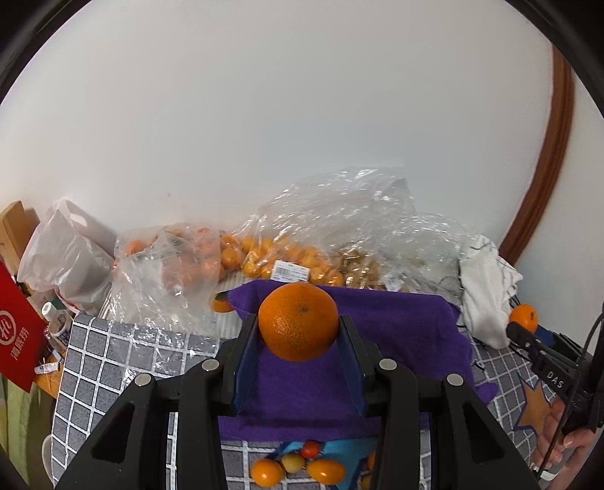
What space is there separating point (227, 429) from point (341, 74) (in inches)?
18.84

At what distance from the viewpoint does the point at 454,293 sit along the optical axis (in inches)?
15.68

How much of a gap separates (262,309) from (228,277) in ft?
0.942

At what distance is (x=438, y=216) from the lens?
1.234ft

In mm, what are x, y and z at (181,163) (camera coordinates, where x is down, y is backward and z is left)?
(-173, -344, 205)

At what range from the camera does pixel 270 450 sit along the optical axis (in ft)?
0.631

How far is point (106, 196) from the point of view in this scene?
35.8cm

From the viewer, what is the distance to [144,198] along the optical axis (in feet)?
1.233

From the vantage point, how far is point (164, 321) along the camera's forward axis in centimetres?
27.4

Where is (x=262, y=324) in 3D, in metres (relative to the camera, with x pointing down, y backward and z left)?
(0.030, -0.107, 0.017)

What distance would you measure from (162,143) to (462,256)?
66.1 centimetres

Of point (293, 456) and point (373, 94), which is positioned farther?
point (373, 94)

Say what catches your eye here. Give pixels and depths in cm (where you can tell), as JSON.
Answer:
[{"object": "purple cloth", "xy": [408, 332], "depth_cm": 33.1}, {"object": "red paper bag", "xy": [17, 336]}]

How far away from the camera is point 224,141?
1.081 feet

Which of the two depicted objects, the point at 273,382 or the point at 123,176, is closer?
the point at 273,382

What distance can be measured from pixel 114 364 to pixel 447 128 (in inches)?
26.28

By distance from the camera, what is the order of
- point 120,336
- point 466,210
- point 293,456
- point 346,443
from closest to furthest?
point 293,456, point 346,443, point 120,336, point 466,210

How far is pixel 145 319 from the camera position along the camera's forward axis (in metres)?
0.264
